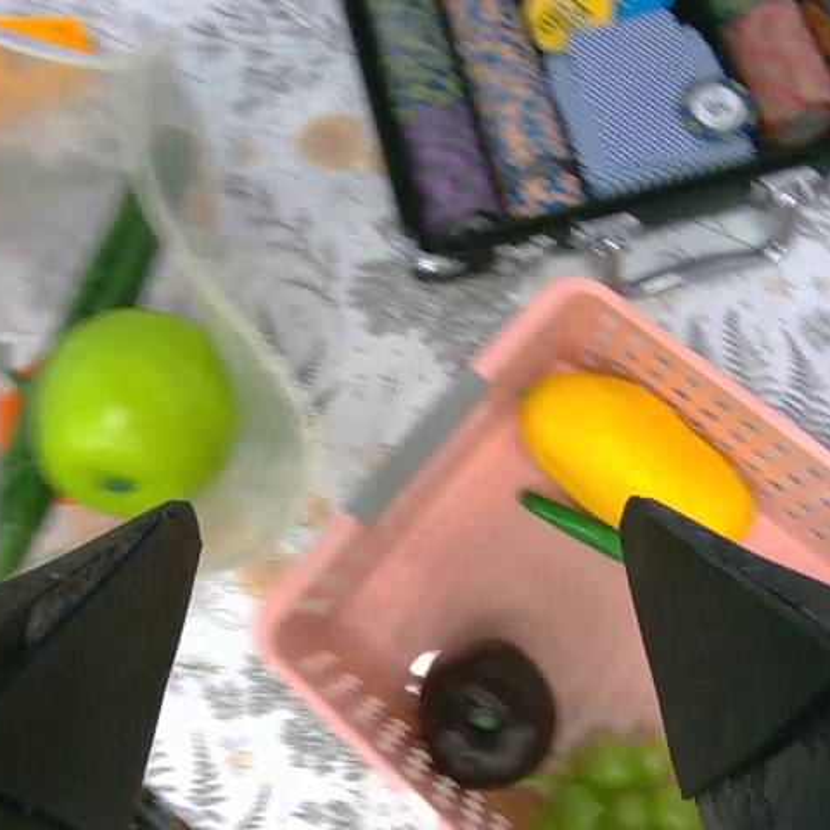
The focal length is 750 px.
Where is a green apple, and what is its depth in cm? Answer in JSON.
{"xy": [132, 384], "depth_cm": 26.8}
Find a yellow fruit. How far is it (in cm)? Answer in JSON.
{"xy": [616, 445], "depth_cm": 32.5}
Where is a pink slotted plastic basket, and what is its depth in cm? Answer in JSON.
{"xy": [433, 571], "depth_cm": 37.8}
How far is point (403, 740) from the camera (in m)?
0.316
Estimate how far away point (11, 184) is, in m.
0.459
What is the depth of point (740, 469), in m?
0.352
